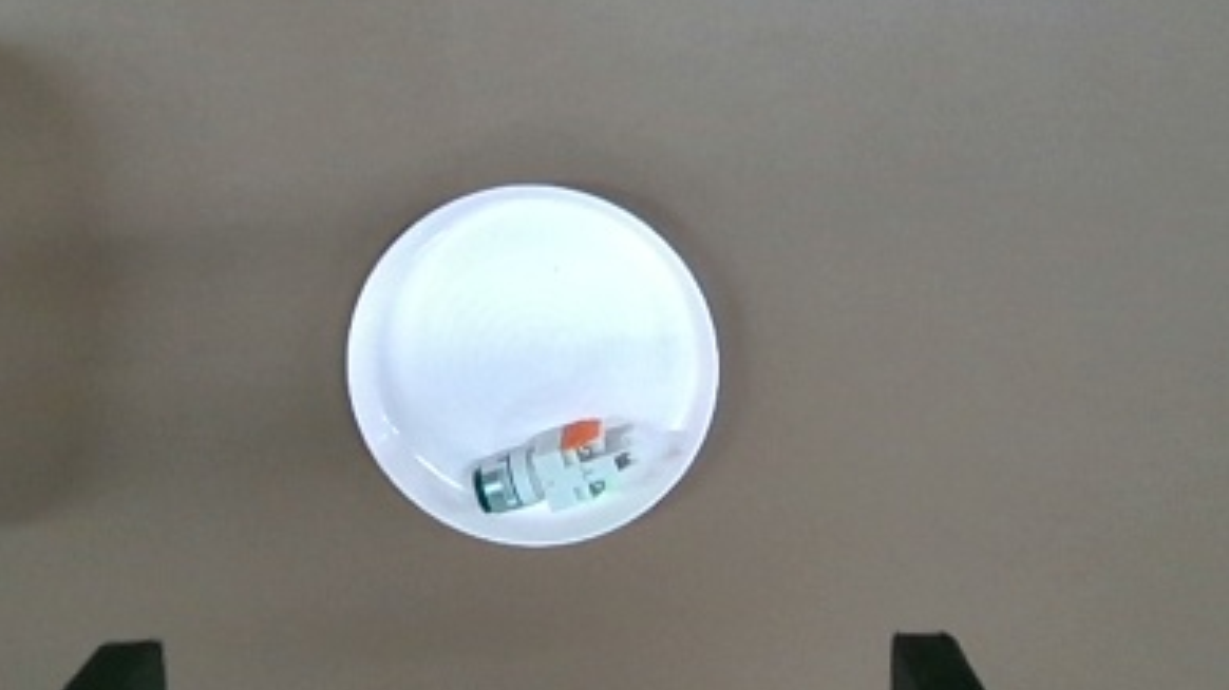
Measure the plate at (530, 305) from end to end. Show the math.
True size ≈ 18.3 cm
Edges: (403, 236), (662, 496)
Apparent size = √((662 - 403)² + (496 - 236)²) = 367 px
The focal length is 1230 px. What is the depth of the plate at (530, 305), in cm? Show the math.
Distance from the camera = focal length × true size / apparent size = 1230 × 18.3 / 367 = 61.3 cm
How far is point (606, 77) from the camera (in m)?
0.605
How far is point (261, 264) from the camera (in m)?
0.625
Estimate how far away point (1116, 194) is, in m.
0.604
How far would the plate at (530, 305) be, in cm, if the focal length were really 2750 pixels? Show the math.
Distance from the camera = focal length × true size / apparent size = 2750 × 18.3 / 367 = 137.1 cm
